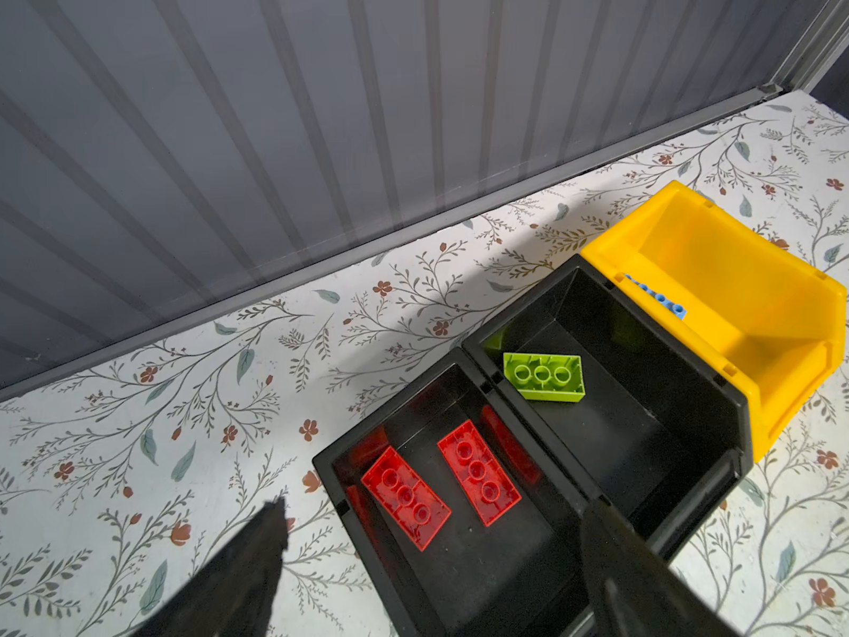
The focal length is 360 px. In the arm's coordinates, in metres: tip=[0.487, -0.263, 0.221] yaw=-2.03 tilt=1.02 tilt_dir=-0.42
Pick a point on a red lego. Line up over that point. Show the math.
Red lego: at (492, 494)
Where the gripper would land: (448, 538)
Offset right in the image ~ 0.033 m
Offset up in the image ~ 0.026 m
Image right, in the arm's axes = (cos(yaw), sin(yaw)) = (cos(-2.03), sin(-2.03)) = (-0.443, -0.896)
Image up, in the arm's axes = (-sin(yaw), cos(yaw)) = (0.896, -0.443)
Move = offset right * image right + offset up * image up = 0.033 * (-0.443, -0.896) + 0.026 * (0.896, -0.443) = (0.009, -0.041) m
Target = tip + move = (0.487, -0.263) + (0.009, -0.041) = (0.496, -0.304) m
Distance to move = sqrt(0.009**2 + (-0.041)**2) = 0.042 m
Lined up already (within 0.02 m)? 0.042 >= 0.02, so no
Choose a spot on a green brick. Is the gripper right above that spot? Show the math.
Green brick: at (545, 377)
Where the gripper would land: (448, 538)
Offset right in the image ~ 0.085 m
Offset up in the image ~ 0.109 m
Image right, in the arm's axes = (cos(yaw), sin(yaw)) = (cos(-2.03), sin(-2.03)) = (-0.443, -0.896)
Image up, in the arm's axes = (-sin(yaw), cos(yaw)) = (0.896, -0.443)
Move = offset right * image right + offset up * image up = 0.085 * (-0.443, -0.896) + 0.109 * (0.896, -0.443) = (0.060, -0.124) m
Target = tip + move = (0.487, -0.263) + (0.060, -0.124) = (0.547, -0.387) m
Distance to move = sqrt(0.060**2 + (-0.124)**2) = 0.138 m
Lined up (within 0.02 m)? 0.138 >= 0.02, so no
